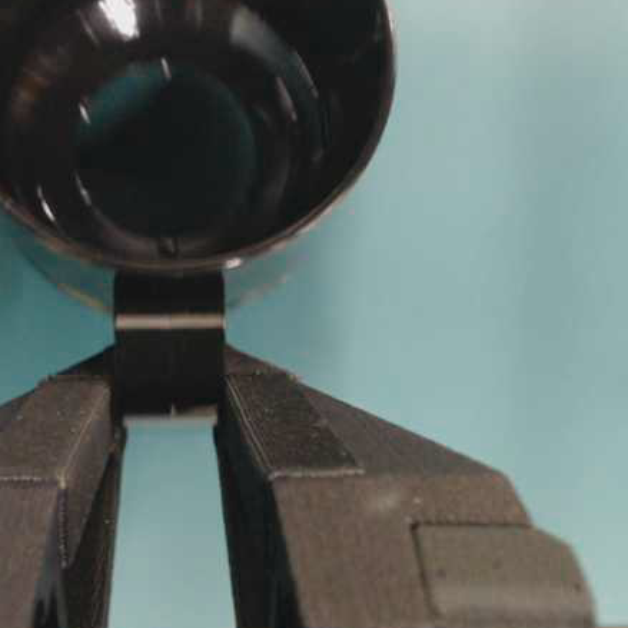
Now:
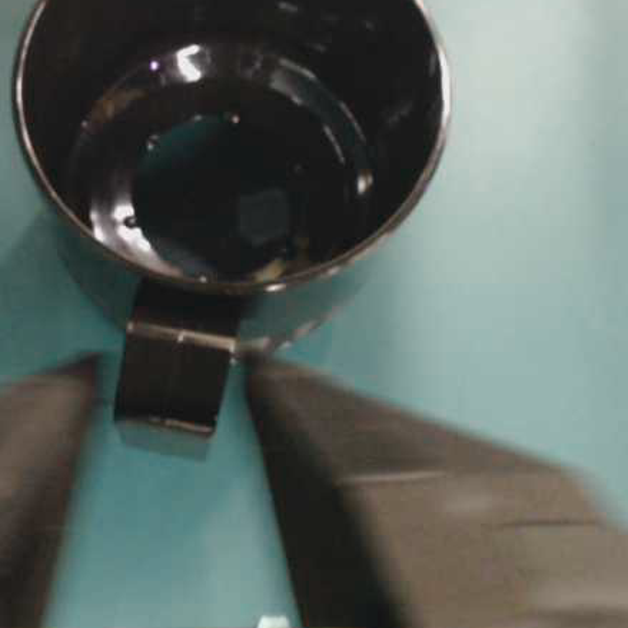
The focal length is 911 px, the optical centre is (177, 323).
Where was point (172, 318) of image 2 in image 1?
moved
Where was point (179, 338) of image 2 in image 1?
moved
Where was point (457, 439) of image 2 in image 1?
on the gripper
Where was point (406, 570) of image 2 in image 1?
on the gripper
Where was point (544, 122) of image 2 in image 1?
out of view
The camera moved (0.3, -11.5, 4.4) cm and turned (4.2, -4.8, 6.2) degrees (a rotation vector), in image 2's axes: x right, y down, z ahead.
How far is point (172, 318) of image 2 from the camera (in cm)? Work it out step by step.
In image 1: it moved, so can't triangulate
Estimated depth: about 13.4 cm
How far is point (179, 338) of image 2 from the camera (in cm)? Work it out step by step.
In image 1: it moved, so can't triangulate
Estimated depth: about 13.2 cm
